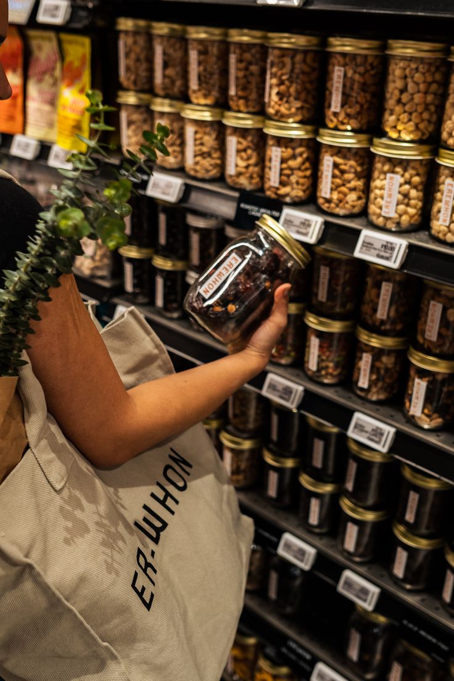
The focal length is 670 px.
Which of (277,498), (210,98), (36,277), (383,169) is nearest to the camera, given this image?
(36,277)

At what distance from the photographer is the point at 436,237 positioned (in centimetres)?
121

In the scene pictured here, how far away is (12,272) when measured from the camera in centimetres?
63

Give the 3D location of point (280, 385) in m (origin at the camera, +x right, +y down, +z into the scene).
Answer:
(0.12, 0.10, 1.54)

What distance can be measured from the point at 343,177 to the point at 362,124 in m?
0.10

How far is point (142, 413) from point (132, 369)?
6.3 inches

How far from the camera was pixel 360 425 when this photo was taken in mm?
1405

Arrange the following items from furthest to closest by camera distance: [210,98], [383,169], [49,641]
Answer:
[210,98] → [383,169] → [49,641]

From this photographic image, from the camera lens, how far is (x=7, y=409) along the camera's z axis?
73 cm

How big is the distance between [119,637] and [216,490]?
1.07ft

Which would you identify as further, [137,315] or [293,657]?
[293,657]

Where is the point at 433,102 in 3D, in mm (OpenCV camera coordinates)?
(368, -424, 1193)

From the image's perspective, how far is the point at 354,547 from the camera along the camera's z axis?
160cm

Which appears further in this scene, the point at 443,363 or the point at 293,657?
the point at 293,657

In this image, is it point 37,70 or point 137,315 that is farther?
point 37,70

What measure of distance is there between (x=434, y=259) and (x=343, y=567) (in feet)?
2.71

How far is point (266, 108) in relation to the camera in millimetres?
1402

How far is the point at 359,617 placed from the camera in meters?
1.64

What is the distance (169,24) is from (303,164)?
1.57ft

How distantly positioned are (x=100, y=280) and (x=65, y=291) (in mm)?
1264

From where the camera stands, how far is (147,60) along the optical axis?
1.66 m

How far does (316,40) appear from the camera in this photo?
1.30m

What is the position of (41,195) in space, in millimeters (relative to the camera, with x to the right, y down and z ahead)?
(-564, -440, 2029)
